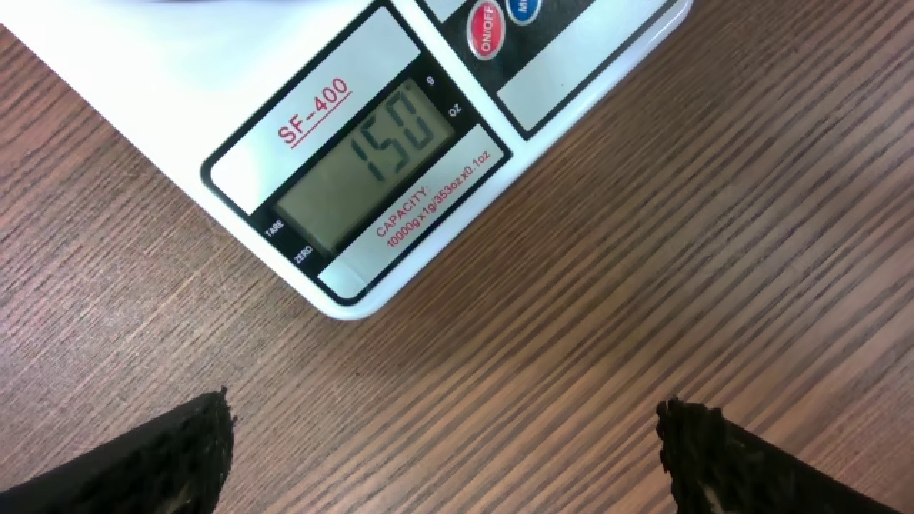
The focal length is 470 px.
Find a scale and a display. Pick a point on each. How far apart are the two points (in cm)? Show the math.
Scale: at (344, 119), depth ≈ 12.5 cm
Display: at (379, 154), depth ≈ 12.9 cm
Difference in the image plane ≈ 1.2 cm
Depth difference = 12.9 - 12.5 = 0.4 cm
Straight-line distance = sqrt(difference in the image plane^2 + depth difference^2) = sqrt(1.2^2 + 0.4^2) = 1.3 cm
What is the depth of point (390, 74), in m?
0.12
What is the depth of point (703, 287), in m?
0.17
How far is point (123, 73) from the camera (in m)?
0.11
